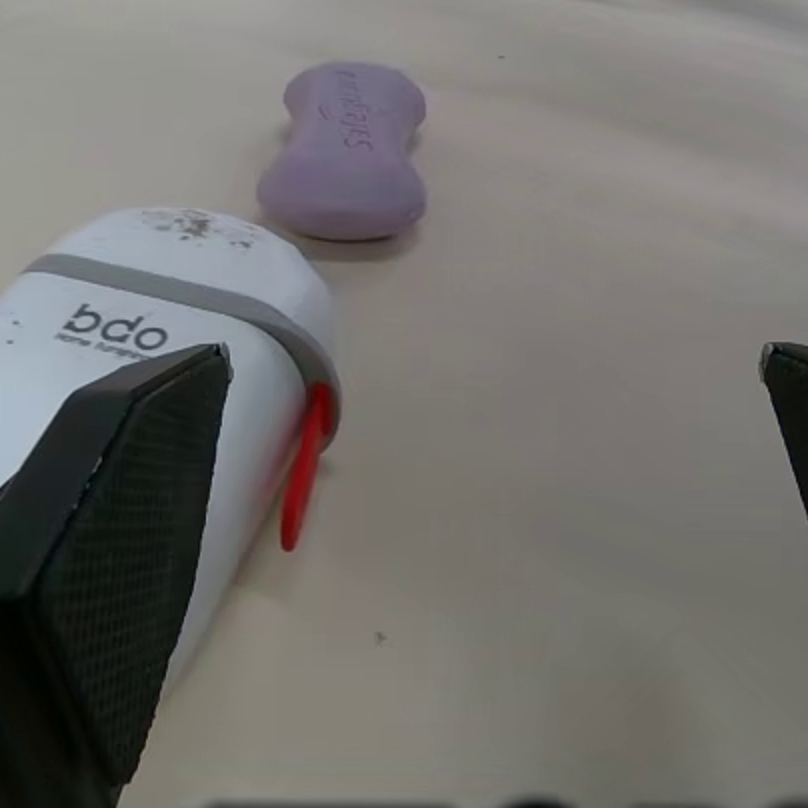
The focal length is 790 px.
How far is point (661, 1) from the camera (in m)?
0.408
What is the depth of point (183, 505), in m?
0.084
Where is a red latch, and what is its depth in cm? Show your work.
Location: (305, 471)
Edge pixels: (284, 550), (325, 385)
Size in pixels = sqrt((325 - 284)**2 + (550 - 385)**2) = 170 px
True size ~ 3.2 cm
Depth = focal length * true size / size in pixels = 790 * 3.2 / 170 = 14.9 cm
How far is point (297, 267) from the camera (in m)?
0.163
